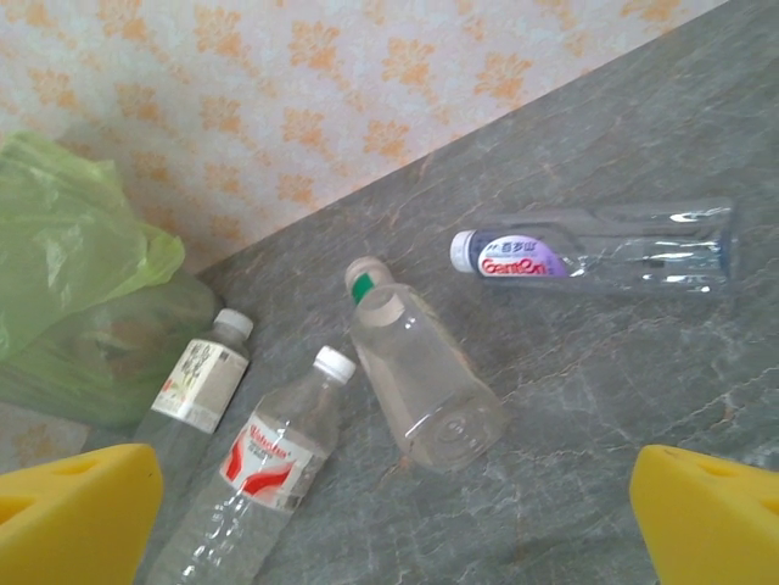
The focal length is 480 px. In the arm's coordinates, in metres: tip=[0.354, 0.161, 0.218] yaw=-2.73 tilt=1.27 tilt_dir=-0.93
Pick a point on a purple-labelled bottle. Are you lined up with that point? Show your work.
Purple-labelled bottle: at (661, 246)
Going straight down, the gripper lands: below the picture
Offset right in the picture: about 0.070 m
Offset up in the picture: about 0.156 m
Picture right, in the arm's axes = (cos(yaw), sin(yaw)) = (cos(-2.73), sin(-2.73)) = (-0.916, -0.400)
Picture up, in the arm's axes = (-sin(yaw), cos(yaw)) = (0.400, -0.916)
Move = offset right * picture right + offset up * picture up = 0.070 * (-0.916, -0.400) + 0.156 * (0.400, -0.916) = (-0.002, -0.171) m
Goal = tip + move = (0.354, 0.161) + (-0.002, -0.171) = (0.352, -0.010) m
Distance to move = sqrt((-0.002)^2 + (-0.171)^2) = 0.171 m
Lined up (within 0.02 m)? 0.171 >= 0.02, so no
